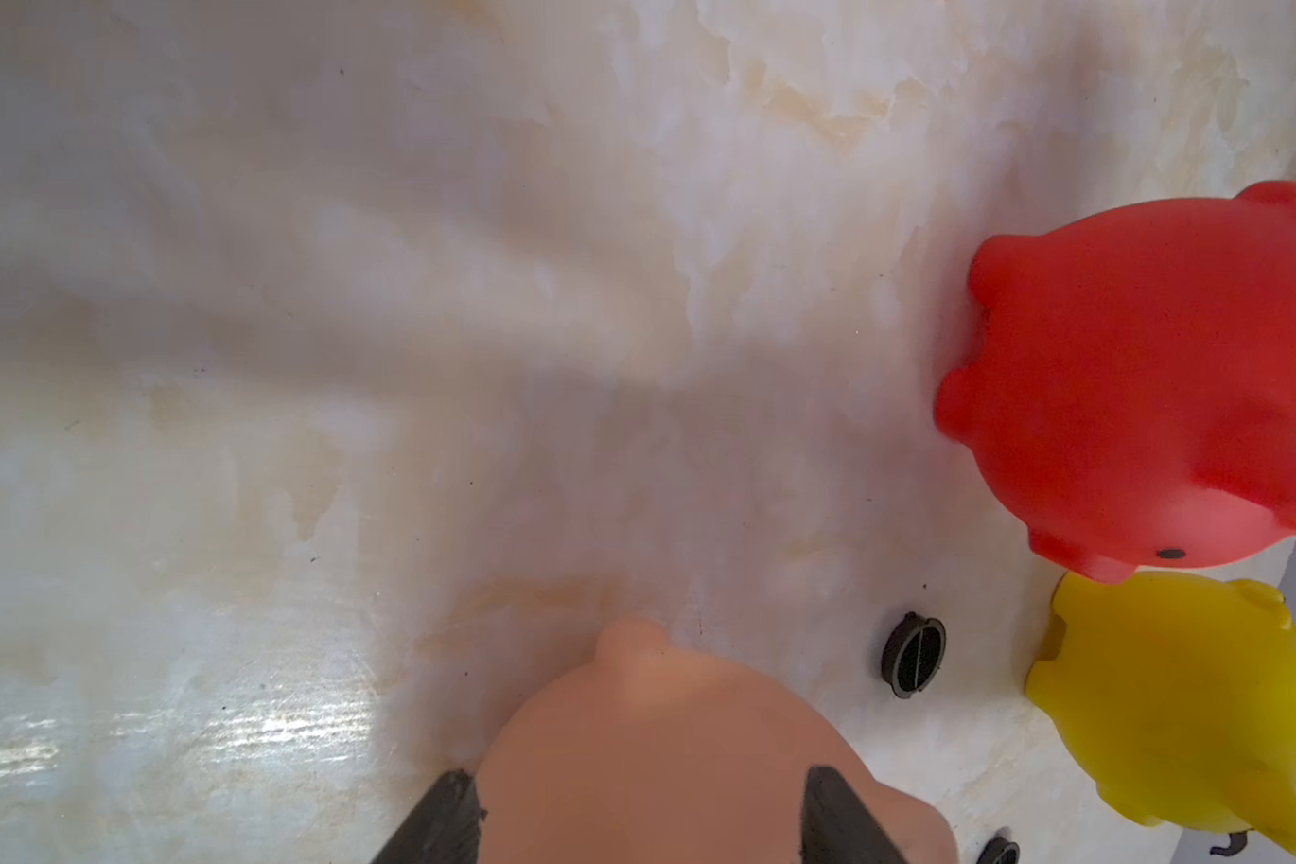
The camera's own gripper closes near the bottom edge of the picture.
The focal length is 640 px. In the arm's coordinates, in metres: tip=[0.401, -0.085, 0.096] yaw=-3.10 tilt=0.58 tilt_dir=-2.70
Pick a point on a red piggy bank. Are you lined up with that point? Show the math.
Red piggy bank: pixel (1157, 396)
Going straight down, the gripper lands at: (467, 588)
Gap right in the picture ≈ 0.181 m
Gap up in the picture ≈ 0.042 m
Picture right, in the arm's axes = (cos(yaw), sin(yaw)) = (cos(-3.10), sin(-3.10)) = (-0.999, -0.042)
Picture up, in the arm's axes = (-sin(yaw), cos(yaw)) = (0.042, -0.999)
Move = gap right * picture right + gap up * picture up = 0.181 * (-0.999, -0.042) + 0.042 * (0.042, -0.999) = (-0.179, -0.050) m
Target = tip + move = (0.401, -0.085) + (-0.179, -0.050) = (0.222, -0.135) m
Length of the move = sqrt((-0.179)^2 + (-0.050)^2) = 0.186 m
Lined up (within 0.02 m)? 0.186 >= 0.02, so no
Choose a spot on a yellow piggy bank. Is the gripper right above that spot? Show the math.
Yellow piggy bank: pixel (1182, 684)
Going straight down, the gripper lands at: (467, 588)
Gap right in the picture ≈ 0.305 m
Gap up in the picture ≈ -0.096 m
Picture right, in the arm's axes = (cos(yaw), sin(yaw)) = (cos(-3.10), sin(-3.10)) = (-0.999, -0.042)
Picture up, in the arm's axes = (-sin(yaw), cos(yaw)) = (0.042, -0.999)
Move = gap right * picture right + gap up * picture up = 0.305 * (-0.999, -0.042) + (-0.096) * (0.042, -0.999) = (-0.309, 0.083) m
Target = tip + move = (0.401, -0.085) + (-0.309, 0.083) = (0.092, -0.002) m
Length of the move = sqrt((-0.309)^2 + 0.083^2) = 0.320 m
Lined up (within 0.02 m)? 0.320 >= 0.02, so no
